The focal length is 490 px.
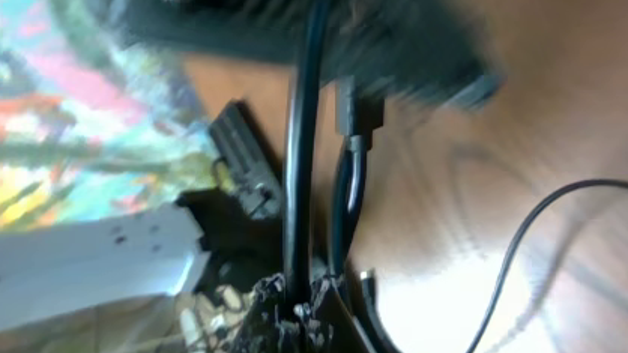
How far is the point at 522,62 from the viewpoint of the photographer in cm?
41.9

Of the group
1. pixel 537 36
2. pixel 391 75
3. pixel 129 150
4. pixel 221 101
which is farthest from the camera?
pixel 129 150

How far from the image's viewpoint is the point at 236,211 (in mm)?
475

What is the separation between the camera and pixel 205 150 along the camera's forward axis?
131.9 centimetres

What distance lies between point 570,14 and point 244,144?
364 millimetres

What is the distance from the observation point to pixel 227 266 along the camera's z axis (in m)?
0.43

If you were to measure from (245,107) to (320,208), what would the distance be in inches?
7.19

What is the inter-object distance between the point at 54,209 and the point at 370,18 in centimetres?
130.2

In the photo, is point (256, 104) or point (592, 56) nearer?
point (592, 56)

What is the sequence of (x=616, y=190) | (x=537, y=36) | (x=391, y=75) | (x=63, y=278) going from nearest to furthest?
(x=391, y=75)
(x=63, y=278)
(x=616, y=190)
(x=537, y=36)

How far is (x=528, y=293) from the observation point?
0.41 metres

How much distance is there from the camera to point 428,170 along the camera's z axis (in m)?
0.47

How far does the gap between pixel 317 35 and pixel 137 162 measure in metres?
1.20

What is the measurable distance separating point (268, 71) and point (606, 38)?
1.186 feet

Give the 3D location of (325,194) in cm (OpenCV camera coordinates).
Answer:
(1.1, 1.9, 52.9)

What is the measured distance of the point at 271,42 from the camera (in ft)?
0.37

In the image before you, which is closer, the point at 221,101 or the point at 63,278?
the point at 63,278

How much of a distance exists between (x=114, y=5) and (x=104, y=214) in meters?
1.36

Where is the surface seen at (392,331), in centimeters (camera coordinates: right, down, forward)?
(7.4, 14.7, 47.9)

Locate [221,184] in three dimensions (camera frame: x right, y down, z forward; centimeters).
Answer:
(-11.7, 0.9, 61.3)

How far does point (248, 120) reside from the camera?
613 millimetres

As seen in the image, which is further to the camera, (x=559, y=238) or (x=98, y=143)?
(x=98, y=143)

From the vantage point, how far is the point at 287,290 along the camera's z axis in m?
0.09
